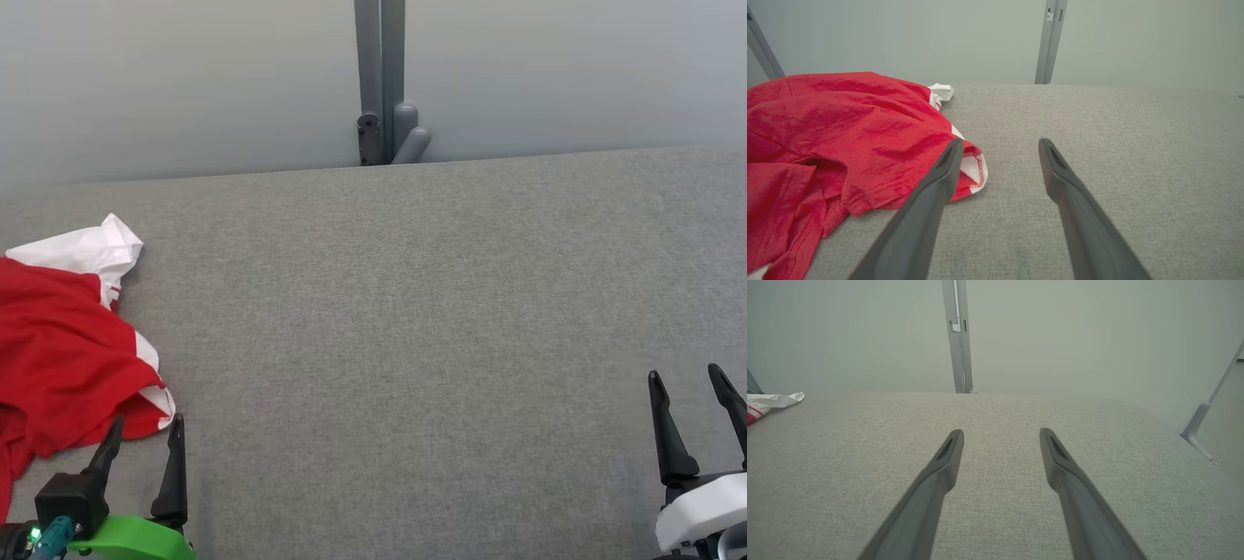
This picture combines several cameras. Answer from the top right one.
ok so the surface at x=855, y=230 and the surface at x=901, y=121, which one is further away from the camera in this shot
surface at x=901, y=121
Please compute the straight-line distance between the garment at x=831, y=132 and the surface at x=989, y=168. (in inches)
6.5
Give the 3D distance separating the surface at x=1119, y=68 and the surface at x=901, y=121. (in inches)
32.6
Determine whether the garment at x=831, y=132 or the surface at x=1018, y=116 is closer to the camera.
garment at x=831, y=132
